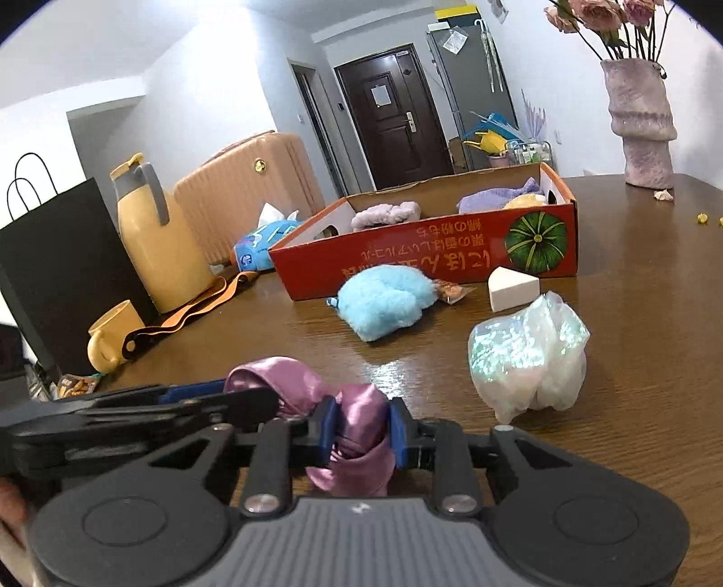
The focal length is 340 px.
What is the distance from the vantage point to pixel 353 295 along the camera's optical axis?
286mm

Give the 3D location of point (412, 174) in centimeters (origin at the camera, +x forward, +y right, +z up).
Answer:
(444.6, 70.6, 217.3)

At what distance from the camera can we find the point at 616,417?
0.14m

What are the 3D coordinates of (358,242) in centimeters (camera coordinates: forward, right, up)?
(32.3, -0.5, 8.2)

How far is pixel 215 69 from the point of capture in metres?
2.15

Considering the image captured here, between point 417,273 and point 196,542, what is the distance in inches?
10.90

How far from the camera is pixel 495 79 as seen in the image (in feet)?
7.02

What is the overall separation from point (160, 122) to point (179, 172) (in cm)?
64.0

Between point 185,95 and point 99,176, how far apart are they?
1871mm

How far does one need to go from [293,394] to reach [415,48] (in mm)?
4969

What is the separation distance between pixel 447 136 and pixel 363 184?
1.37m

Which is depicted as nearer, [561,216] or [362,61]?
[561,216]

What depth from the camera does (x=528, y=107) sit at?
1.77 metres

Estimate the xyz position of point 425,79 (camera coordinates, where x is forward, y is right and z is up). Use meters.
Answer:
(3.577, 0.846, 3.326)

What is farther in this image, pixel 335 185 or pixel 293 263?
pixel 335 185

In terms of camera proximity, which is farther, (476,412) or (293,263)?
(293,263)

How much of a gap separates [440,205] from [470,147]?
8.645 ft

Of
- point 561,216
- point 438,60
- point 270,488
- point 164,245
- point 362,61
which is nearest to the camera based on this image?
point 270,488

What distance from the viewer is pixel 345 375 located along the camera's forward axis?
25.5cm

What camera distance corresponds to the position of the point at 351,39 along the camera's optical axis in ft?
11.08

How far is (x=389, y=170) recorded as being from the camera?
4.49 meters

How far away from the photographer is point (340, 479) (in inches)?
4.78

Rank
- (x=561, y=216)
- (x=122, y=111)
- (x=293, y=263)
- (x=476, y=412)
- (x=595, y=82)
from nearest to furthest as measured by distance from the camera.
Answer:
(x=476, y=412) < (x=561, y=216) < (x=293, y=263) < (x=595, y=82) < (x=122, y=111)
